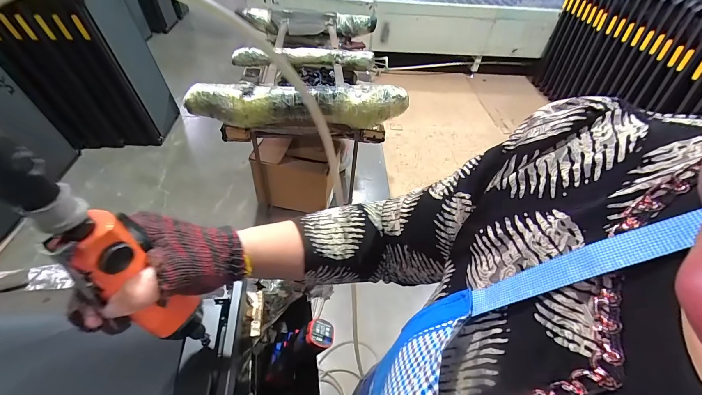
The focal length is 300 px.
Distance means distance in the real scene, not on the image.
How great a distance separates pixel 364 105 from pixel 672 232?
110.2 cm

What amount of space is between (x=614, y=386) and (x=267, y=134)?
4.470 feet

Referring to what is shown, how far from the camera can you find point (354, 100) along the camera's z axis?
1.195 m

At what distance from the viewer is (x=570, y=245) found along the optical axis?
0.632 feet

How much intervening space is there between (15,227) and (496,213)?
232.4cm

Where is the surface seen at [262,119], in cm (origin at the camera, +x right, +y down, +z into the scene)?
(-36.1, -31.9, 122.2)

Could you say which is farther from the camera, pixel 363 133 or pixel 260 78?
pixel 260 78

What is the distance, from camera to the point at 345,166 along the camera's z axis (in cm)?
198.8

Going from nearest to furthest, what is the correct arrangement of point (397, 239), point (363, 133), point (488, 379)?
1. point (488, 379)
2. point (397, 239)
3. point (363, 133)

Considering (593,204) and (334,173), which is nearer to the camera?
(593,204)

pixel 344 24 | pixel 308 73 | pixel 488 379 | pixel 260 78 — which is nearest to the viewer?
pixel 488 379

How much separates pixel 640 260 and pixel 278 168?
1.509 meters

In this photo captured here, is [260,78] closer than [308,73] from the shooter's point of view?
No

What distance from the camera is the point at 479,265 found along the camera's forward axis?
9.46 inches

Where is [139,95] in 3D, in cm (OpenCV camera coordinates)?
(-147.8, -71.7, 209.8)

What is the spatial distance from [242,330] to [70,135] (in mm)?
2502

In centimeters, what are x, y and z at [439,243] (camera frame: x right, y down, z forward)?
(9.2, 4.8, 31.0)

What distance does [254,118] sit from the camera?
3.963 feet

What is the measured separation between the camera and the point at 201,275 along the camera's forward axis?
247 mm

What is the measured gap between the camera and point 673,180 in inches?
6.57

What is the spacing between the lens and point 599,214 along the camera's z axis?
186 mm

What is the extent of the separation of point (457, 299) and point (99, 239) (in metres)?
0.261

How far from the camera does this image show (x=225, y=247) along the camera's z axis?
10.96 inches
